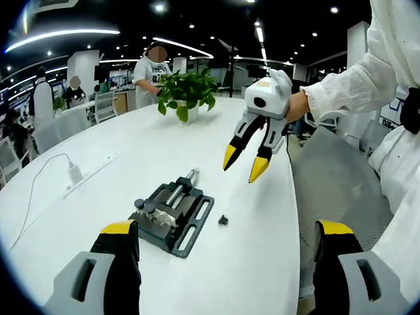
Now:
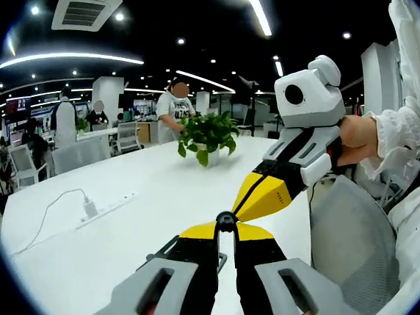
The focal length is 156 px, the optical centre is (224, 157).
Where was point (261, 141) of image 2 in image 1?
[239, 102]
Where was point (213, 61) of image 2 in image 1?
[191, 26]
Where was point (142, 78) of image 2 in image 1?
[117, 48]
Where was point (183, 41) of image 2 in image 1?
[161, 8]
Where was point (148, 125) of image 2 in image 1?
[125, 94]
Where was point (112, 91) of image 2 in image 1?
[88, 65]
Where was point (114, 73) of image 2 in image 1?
[89, 46]
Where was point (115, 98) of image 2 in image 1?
[91, 71]
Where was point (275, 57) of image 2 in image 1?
[257, 23]
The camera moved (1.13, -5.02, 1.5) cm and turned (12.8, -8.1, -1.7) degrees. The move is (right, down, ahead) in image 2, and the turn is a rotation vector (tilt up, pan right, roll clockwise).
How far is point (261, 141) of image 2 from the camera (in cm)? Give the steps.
In image 1: (239, 102)
Lens distortion: small
With the camera's turn undone = (239, 102) rotated by (-12.8, 8.1, 1.7) degrees = (262, 139)
Shift in y = 139 - 141 = -2 px, too small to triangulate
Estimated depth ~ 168.7 cm
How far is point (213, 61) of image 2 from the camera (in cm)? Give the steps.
In image 1: (191, 26)
Lens distortion: too large to triangulate
Estimated depth ~ 417.0 cm
